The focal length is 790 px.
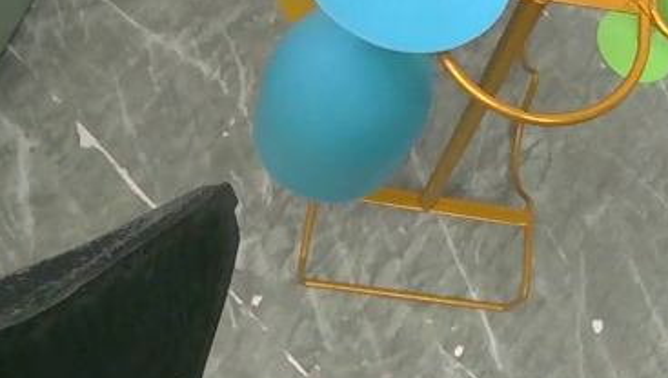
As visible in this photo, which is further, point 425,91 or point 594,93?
point 594,93

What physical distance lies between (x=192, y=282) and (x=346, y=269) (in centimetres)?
43.6

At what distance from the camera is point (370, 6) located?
251mm

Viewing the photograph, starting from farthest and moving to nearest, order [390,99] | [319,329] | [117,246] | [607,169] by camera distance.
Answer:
[607,169] > [319,329] > [390,99] > [117,246]

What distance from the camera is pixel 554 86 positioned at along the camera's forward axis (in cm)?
62.3

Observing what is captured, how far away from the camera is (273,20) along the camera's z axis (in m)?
0.622

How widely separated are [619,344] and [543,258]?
3.31 inches

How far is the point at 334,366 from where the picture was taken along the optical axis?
55.0cm

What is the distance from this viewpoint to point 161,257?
12.5 cm

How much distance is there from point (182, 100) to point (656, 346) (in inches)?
15.47

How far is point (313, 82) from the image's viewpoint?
329 millimetres

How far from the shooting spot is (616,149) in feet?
2.004

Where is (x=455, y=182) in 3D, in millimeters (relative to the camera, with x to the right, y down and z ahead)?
(93, -5, 593)

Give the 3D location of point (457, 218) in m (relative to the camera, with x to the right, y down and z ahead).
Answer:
(0.093, 0.022, 0.585)

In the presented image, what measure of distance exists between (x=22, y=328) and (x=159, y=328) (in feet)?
0.110

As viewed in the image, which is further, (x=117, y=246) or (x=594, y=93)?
(x=594, y=93)

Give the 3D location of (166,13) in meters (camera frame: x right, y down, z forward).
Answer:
(-0.123, -0.133, 0.617)

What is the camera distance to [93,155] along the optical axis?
0.582 m

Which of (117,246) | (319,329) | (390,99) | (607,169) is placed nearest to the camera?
(117,246)

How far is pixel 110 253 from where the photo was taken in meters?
0.115

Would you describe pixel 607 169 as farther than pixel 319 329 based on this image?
Yes

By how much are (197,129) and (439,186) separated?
0.197 metres
